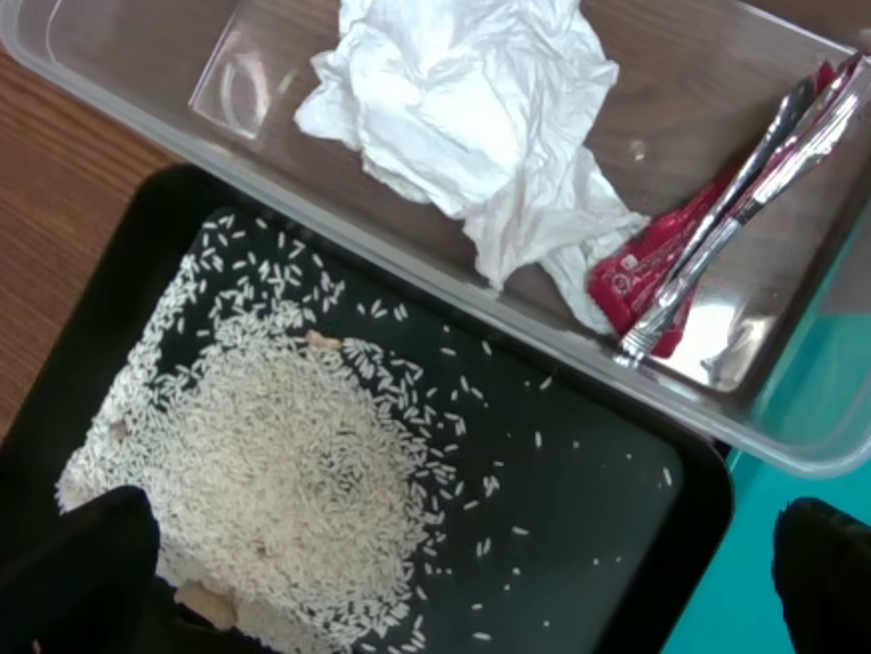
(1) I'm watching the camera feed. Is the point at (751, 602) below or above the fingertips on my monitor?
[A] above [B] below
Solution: B
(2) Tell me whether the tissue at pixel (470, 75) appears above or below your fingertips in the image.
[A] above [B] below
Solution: A
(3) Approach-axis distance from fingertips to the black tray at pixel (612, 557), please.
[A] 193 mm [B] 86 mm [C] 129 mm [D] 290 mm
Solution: C
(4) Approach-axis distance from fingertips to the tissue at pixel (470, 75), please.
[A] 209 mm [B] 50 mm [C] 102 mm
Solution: A
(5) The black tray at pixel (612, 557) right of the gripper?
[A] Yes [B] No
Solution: A
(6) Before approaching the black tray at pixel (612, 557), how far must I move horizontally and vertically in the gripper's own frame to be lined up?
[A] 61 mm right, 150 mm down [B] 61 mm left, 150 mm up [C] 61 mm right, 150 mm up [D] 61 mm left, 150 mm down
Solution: A
